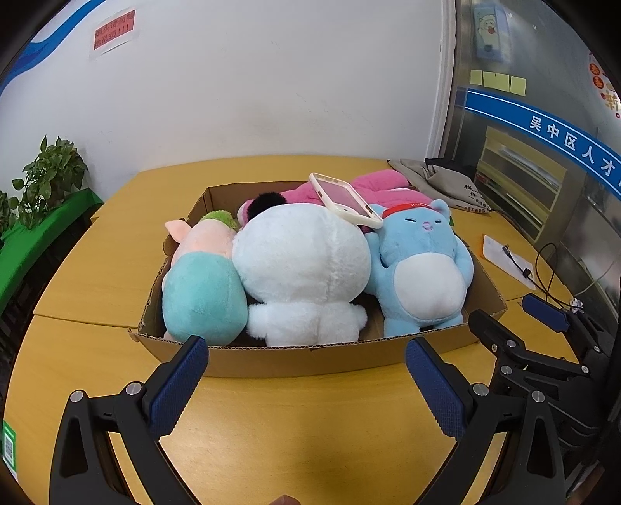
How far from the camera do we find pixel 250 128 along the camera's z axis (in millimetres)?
804

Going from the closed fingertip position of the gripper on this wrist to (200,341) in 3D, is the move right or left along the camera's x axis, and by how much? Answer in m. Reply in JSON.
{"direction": "left", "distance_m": 0.051}

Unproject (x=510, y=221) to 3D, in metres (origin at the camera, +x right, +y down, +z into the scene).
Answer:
(0.742, -0.171, 0.630)

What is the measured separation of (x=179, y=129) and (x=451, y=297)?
1.036 m

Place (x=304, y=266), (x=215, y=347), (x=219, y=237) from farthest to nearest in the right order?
1. (x=219, y=237)
2. (x=304, y=266)
3. (x=215, y=347)

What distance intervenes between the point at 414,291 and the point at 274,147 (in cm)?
83.9

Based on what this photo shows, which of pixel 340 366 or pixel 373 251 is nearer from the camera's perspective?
pixel 340 366

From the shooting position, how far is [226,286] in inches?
9.18

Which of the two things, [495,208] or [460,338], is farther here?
[495,208]

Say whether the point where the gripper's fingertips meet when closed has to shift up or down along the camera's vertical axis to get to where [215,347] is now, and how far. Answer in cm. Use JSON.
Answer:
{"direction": "down", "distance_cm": 3.4}

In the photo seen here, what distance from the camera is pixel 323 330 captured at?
0.244 metres

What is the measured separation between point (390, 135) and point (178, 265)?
3.240 ft

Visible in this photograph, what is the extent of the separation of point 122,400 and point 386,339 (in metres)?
0.206

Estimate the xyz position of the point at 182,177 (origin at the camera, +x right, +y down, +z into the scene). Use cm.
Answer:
(-44.6, -32.0, 72.0)

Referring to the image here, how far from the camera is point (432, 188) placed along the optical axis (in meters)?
0.662

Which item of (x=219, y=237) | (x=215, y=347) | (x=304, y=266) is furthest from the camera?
(x=219, y=237)

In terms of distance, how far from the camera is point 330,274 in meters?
0.235

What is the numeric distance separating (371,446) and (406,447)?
0.041m

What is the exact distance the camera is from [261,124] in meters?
0.799

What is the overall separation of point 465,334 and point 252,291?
263 millimetres

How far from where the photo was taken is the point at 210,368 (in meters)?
0.224

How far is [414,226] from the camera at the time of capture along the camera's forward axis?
28.1 cm

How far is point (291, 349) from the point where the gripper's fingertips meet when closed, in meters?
0.078

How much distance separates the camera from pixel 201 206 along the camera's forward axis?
1.339ft

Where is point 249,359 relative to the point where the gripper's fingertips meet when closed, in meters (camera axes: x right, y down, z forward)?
(-0.054, 0.051, 0.077)

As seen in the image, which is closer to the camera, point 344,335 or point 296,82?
point 344,335

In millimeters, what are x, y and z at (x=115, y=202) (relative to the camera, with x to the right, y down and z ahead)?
(-657, -222, 596)
